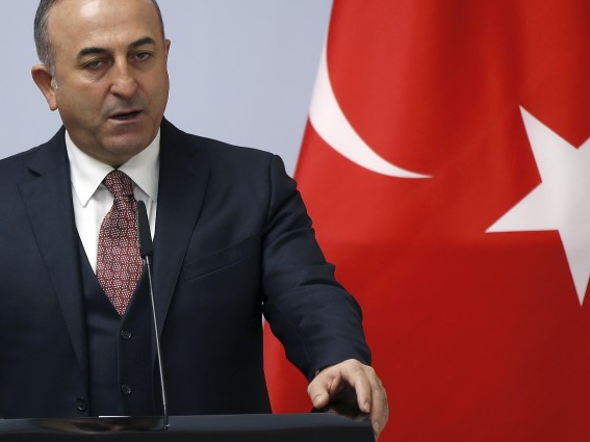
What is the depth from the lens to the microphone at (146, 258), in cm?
546.1
